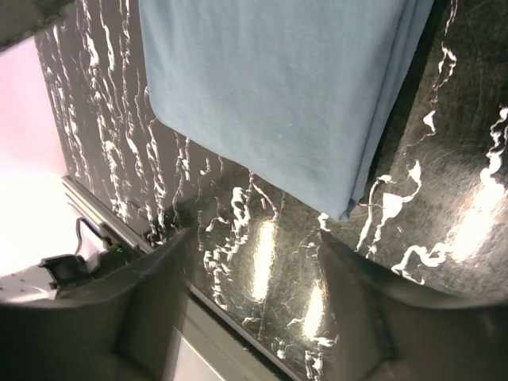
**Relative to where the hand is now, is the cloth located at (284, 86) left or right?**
right

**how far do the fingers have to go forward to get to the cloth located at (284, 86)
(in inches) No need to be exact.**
4 inches

